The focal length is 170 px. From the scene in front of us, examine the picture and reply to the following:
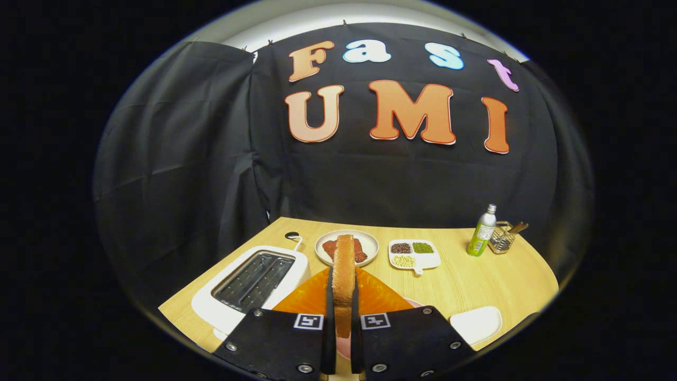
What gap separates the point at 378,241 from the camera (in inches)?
23.82

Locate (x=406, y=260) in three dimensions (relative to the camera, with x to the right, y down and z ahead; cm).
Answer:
(18.8, 21.5, 46.2)

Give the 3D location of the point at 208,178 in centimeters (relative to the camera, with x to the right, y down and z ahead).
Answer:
(-65.5, -10.7, 65.3)

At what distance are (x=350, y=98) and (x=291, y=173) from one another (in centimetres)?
55.3

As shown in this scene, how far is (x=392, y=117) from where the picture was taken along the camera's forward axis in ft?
2.138

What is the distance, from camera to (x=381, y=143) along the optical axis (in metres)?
0.714

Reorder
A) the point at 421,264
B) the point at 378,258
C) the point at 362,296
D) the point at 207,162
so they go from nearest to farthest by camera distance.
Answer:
the point at 362,296 → the point at 421,264 → the point at 378,258 → the point at 207,162

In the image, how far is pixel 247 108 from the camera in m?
0.768

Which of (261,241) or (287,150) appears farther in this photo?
(287,150)

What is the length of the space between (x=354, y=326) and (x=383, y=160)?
2.452 ft

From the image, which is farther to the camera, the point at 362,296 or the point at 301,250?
the point at 301,250

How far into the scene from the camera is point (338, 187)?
2.819 feet

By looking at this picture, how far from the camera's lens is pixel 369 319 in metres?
0.063

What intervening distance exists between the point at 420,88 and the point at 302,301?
2.822 ft

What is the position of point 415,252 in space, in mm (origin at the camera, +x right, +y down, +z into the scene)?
(234, 201, 499)

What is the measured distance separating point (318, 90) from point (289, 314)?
3.108 ft

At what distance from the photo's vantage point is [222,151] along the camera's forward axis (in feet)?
2.302

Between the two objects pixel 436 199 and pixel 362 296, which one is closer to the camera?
pixel 362 296

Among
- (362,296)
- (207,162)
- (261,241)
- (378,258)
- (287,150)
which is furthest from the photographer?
(287,150)

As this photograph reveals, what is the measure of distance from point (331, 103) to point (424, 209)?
2.365 feet

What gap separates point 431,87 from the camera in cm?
53.3

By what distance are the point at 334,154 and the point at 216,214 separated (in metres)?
0.693

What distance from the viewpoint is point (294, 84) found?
2.401ft
